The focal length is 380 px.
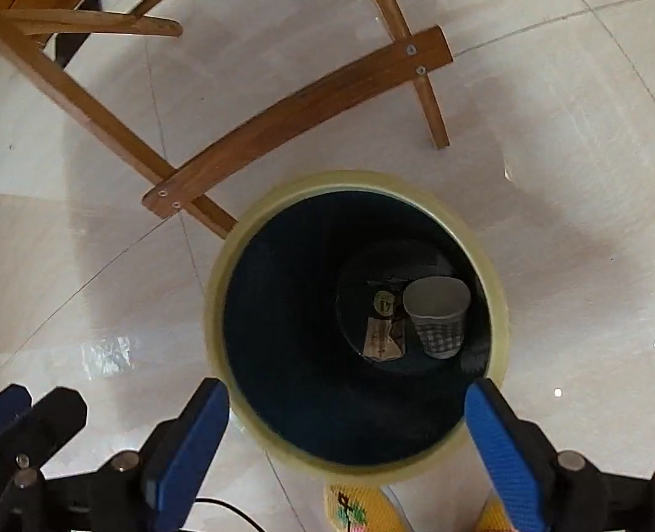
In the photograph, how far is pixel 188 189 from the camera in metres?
0.443

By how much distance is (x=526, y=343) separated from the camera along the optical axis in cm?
42.6

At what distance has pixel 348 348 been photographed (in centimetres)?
49.2

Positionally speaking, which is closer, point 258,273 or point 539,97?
point 258,273

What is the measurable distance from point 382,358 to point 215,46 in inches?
24.88

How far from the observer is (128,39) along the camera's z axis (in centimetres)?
73.4

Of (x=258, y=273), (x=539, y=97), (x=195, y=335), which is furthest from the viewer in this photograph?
(x=195, y=335)

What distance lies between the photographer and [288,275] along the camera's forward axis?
0.380m

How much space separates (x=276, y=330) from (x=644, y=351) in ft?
1.540

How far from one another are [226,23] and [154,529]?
785mm

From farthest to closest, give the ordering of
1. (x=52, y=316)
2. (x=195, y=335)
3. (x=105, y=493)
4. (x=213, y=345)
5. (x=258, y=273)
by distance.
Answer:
(x=52, y=316)
(x=195, y=335)
(x=258, y=273)
(x=213, y=345)
(x=105, y=493)

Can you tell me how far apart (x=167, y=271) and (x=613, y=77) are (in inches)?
31.40

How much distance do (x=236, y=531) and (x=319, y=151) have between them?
0.710 meters

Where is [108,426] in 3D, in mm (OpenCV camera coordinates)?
(-528, 373, 736)

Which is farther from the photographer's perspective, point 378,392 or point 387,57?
point 378,392

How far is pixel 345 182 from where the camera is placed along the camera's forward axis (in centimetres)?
27.1

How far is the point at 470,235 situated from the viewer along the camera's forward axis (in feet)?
0.791

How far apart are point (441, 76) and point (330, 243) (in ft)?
0.963

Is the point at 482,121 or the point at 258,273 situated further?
the point at 482,121

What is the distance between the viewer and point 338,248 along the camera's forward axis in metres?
0.433

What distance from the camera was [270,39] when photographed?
1.892 ft

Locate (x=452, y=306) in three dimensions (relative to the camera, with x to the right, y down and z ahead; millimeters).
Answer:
(133, 43, 389)

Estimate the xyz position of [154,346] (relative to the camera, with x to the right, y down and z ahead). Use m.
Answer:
(-0.333, 0.151, 0.665)
